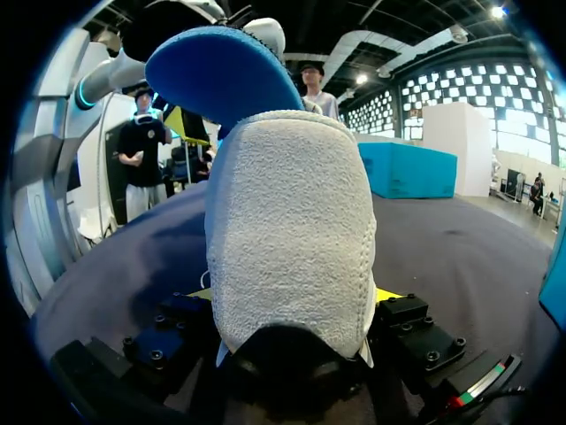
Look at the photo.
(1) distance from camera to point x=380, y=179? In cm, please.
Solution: Point x=380, y=179 sits about 43.2 centimeters away.
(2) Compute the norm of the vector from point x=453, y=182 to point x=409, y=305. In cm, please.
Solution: I get 59.9 centimeters.
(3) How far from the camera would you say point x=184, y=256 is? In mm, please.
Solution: About 199 millimeters.
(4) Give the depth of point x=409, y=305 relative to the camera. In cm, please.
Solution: Maybe 6.7 centimeters.
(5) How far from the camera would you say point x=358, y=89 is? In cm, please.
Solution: Point x=358, y=89 sits about 540.4 centimeters away.
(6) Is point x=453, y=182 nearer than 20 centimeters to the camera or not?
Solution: no
